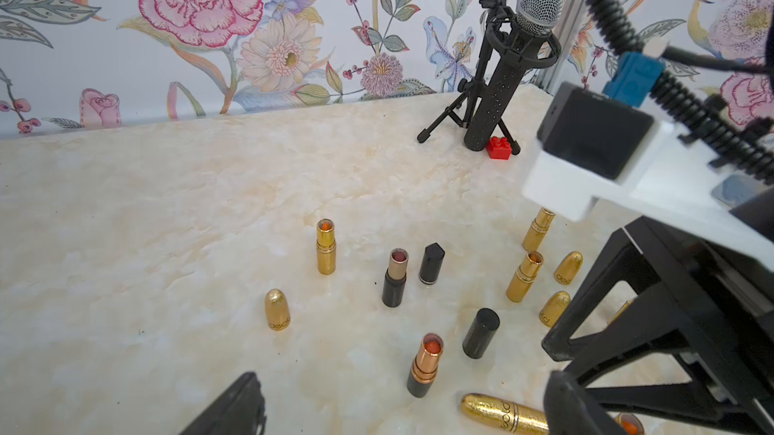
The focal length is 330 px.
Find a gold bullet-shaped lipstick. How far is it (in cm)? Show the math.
Position in the image: (521, 281)
Opposite edges: (511, 300), (537, 251)
Span in pixels = √((537 - 511)² + (300 - 251)²) = 55 px
True span ≈ 5.8 cm
Depth = focal length × true span / span in pixels = 330 × 5.8 / 55 = 34.8 cm
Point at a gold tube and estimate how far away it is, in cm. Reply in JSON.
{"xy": [541, 224], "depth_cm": 37.9}
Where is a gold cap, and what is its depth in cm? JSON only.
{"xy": [277, 305], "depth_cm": 27.4}
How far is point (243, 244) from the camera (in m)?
0.35
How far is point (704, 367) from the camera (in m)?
0.12
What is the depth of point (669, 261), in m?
0.14
